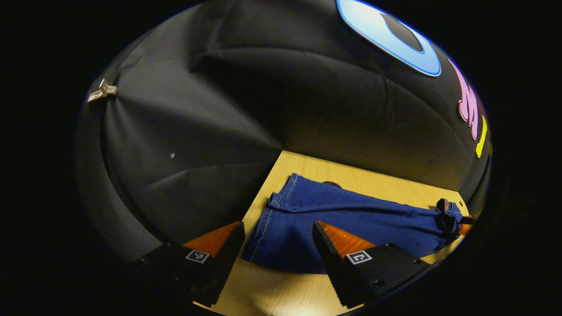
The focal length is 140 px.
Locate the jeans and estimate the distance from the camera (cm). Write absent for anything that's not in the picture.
(351, 215), 21.9 centimeters
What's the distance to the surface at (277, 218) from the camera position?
The surface at (277, 218) sits about 20.1 centimeters away.
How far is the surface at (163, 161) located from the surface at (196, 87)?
That's roughly 23.5 centimeters.
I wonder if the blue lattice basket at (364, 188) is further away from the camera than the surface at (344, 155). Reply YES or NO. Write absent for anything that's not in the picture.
absent
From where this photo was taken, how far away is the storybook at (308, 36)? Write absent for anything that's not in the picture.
absent
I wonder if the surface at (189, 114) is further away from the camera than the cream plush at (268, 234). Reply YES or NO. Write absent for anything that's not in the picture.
absent
